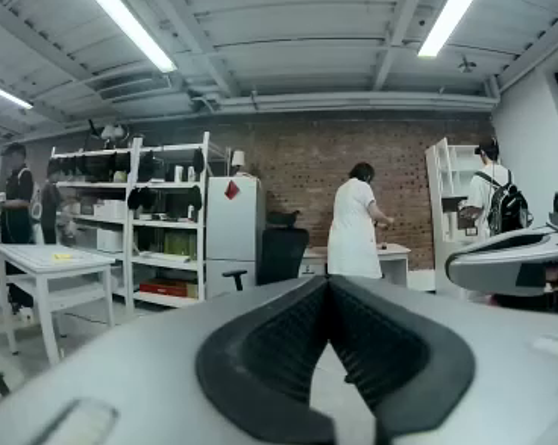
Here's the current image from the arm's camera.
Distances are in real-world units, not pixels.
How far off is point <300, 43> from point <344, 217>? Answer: 1.85 metres
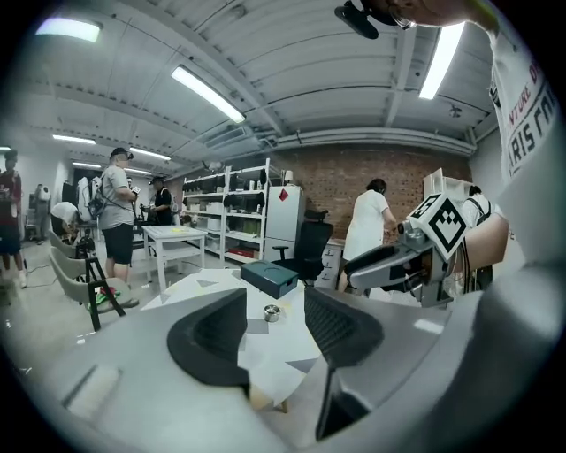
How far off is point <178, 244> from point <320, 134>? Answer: 2.77 metres
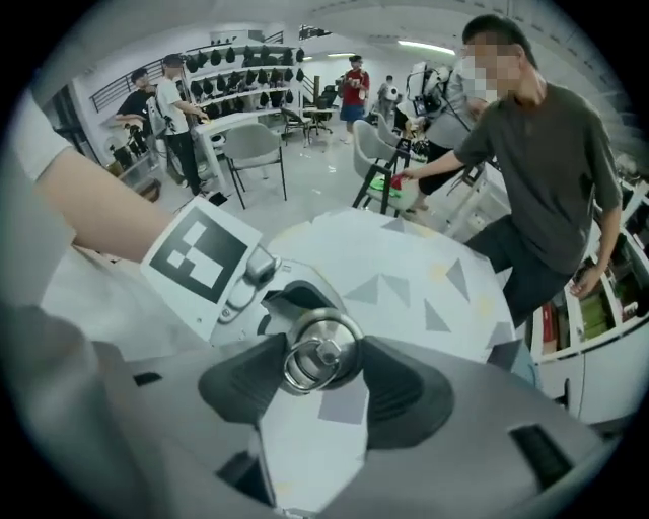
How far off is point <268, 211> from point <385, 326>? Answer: 1.43 metres
